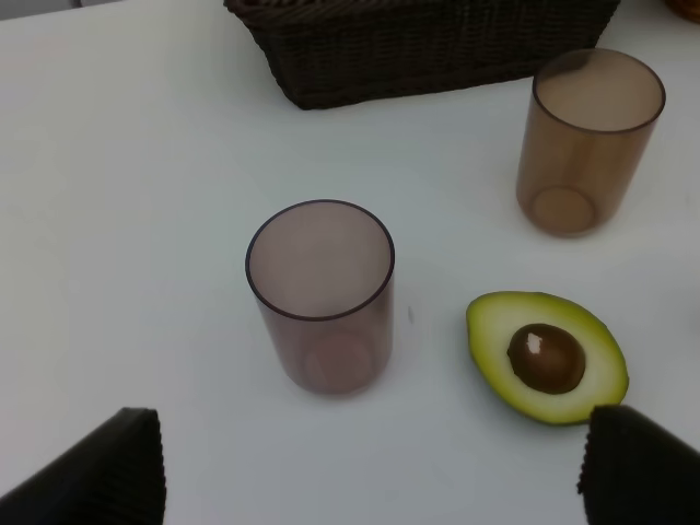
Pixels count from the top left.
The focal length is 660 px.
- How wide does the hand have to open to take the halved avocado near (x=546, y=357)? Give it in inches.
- 3.0 in
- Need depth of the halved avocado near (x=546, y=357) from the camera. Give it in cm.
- 34.0 cm
